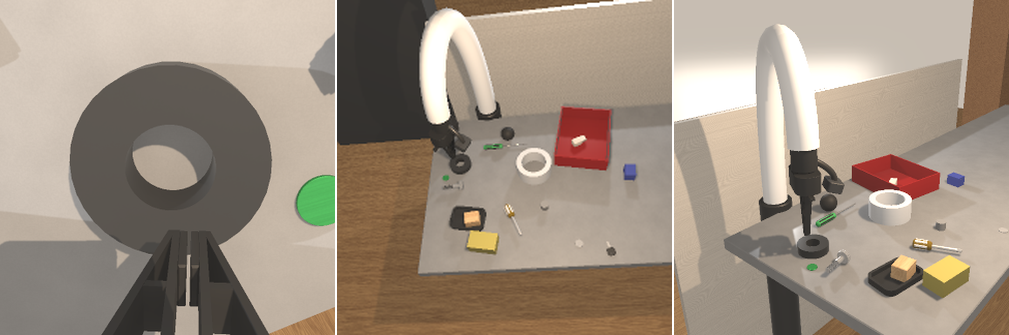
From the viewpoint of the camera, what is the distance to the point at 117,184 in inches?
5.21

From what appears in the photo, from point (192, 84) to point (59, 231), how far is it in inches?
3.49

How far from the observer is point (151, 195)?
14.3 centimetres

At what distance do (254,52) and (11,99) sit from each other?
0.306ft

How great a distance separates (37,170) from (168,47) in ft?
0.236

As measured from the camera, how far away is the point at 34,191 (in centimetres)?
15.6

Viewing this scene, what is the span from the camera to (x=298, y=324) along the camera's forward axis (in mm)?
1218

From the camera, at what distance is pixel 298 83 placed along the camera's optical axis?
0.136 m

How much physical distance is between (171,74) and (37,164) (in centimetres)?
7.0

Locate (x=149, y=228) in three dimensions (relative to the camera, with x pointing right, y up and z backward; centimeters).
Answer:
(-0.7, -2.3, -13.8)

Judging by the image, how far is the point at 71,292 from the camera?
0.566 ft

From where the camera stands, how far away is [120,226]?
138 millimetres

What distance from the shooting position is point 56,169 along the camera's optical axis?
0.152m

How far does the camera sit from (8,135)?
148mm

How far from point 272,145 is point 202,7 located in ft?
0.189

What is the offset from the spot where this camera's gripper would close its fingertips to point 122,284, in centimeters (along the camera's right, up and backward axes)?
(-2.7, -3.0, -6.3)

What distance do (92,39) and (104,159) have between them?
0.044 m

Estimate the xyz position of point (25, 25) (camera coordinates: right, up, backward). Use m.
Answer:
(-0.051, 0.051, -0.134)

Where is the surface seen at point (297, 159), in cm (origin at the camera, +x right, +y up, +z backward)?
(5.2, 0.3, -14.5)
